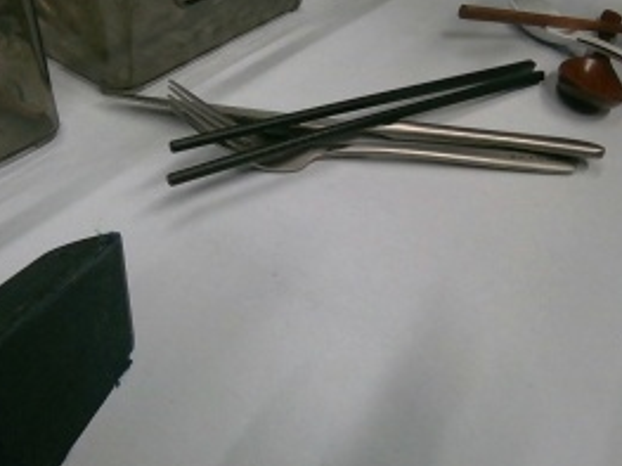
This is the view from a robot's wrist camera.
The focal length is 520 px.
How far is the point at (311,282) away from the point at (424,83)? Measure in m.
=> 0.134
The point at (5,228) — depth? Measure in m.
=> 0.172
How far is the point at (76,417) from me, looking through this camera? Measure in m.
=> 0.072
What's the camera depth reading for the point at (512,237)? Measure in m.
=> 0.207
Report the depth value at the point at (606,62). Measure in m.
=> 0.280
